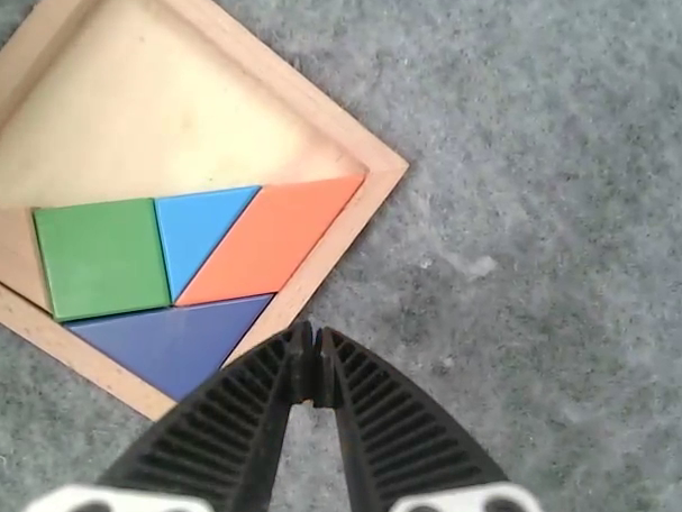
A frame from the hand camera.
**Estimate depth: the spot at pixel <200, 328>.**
roughly 17.2 cm

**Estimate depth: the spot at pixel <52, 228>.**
roughly 16.7 cm

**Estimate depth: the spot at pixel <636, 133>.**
roughly 19.5 cm

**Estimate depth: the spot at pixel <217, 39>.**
roughly 17.2 cm

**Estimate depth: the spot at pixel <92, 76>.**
roughly 16.8 cm

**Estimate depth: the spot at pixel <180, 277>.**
roughly 17.1 cm

